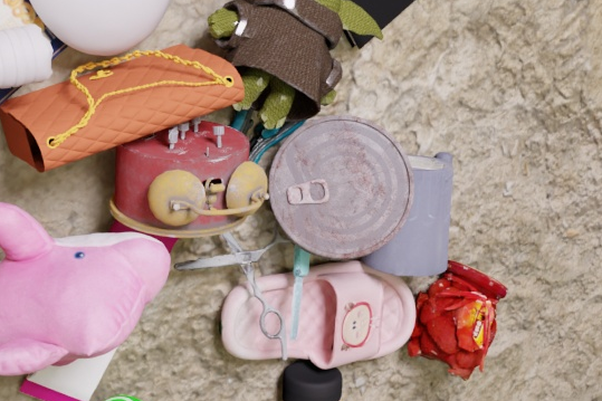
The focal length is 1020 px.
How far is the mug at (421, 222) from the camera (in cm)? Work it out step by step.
Opposite edges: (409, 155), (409, 276)
Physical size ≈ 12.1 cm
Apparent size = 276 − 155 = 121 px
Depth = focal length × physical size ÷ apparent size = 1020 × 12.1 ÷ 121 = 102.0 cm
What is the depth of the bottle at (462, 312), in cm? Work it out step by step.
Opposite edges: (489, 276), (450, 373)
Physical size ≈ 10.8 cm
Apparent size = √((489 − 450)² + (373 − 276)²) = 105 px
Depth = focal length × physical size ÷ apparent size = 1020 × 10.8 ÷ 105 = 104.9 cm
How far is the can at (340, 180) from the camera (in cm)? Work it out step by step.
Opposite edges: (268, 188), (413, 188)
Physical size ≈ 13.3 cm
Apparent size = 413 − 268 = 145 px
Depth = focal length × physical size ÷ apparent size = 1020 × 13.3 ÷ 145 = 93.6 cm
